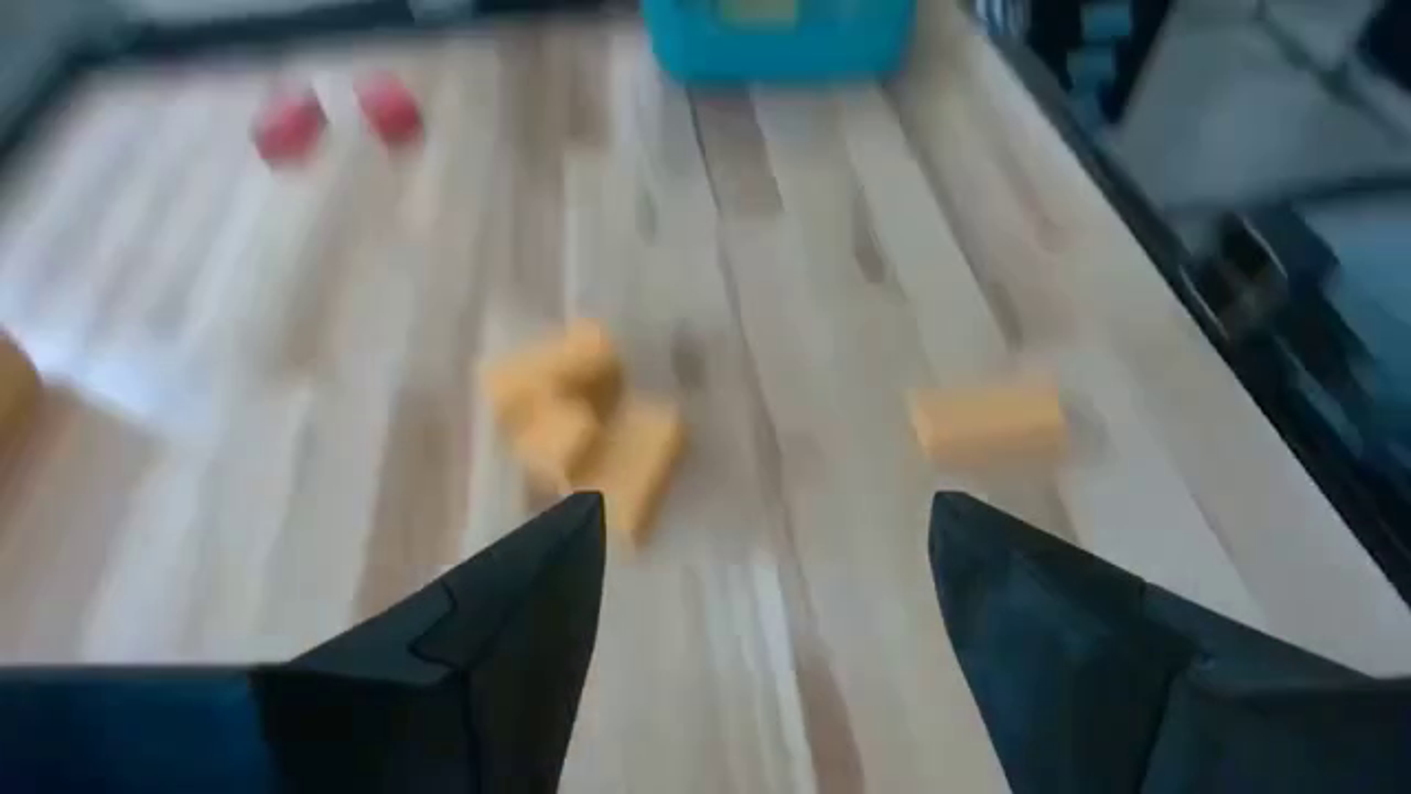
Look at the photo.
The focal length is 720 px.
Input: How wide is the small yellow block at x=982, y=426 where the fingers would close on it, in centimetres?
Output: 3.4 centimetres
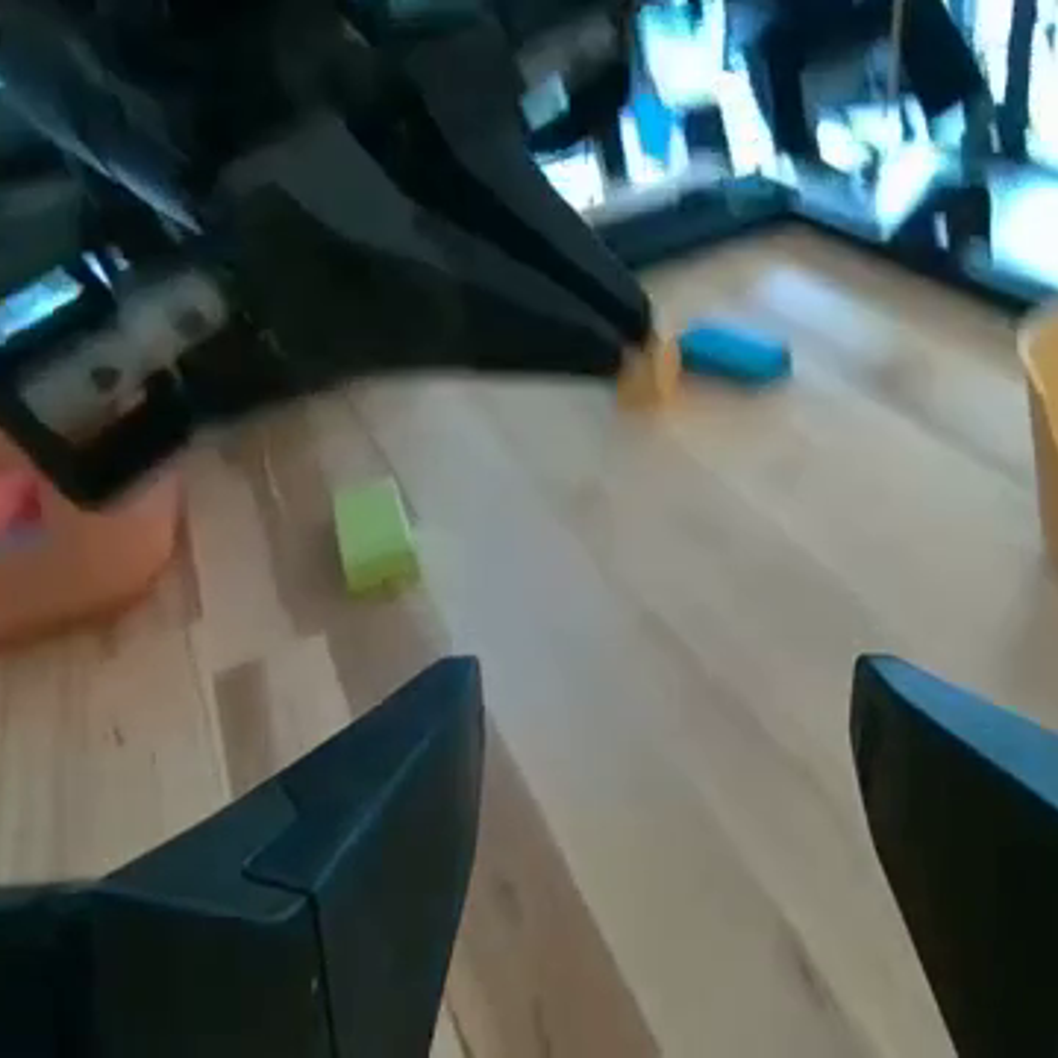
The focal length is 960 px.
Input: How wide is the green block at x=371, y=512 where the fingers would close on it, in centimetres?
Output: 3.1 centimetres
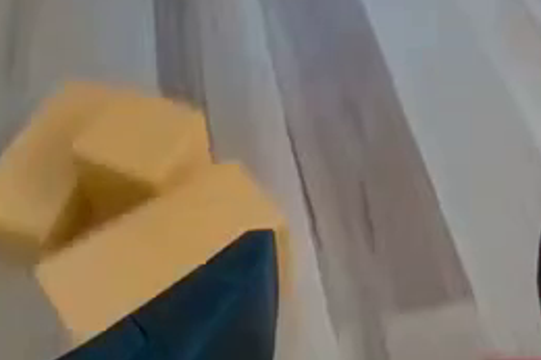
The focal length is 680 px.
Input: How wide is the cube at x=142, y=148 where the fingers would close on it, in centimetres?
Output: 3.8 centimetres
